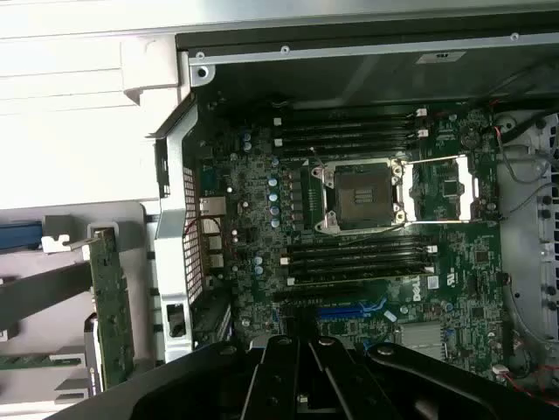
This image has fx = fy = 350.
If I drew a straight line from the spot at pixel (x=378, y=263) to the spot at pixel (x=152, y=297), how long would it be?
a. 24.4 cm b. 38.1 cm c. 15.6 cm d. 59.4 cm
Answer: a
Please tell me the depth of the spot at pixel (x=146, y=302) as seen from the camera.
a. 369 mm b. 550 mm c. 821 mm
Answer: a
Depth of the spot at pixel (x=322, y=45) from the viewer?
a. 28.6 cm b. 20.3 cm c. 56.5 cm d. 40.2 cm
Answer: b
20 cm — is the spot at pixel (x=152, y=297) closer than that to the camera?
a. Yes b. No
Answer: b
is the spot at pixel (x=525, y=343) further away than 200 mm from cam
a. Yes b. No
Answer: a
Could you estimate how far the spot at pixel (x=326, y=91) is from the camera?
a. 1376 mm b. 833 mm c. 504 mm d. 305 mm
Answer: d
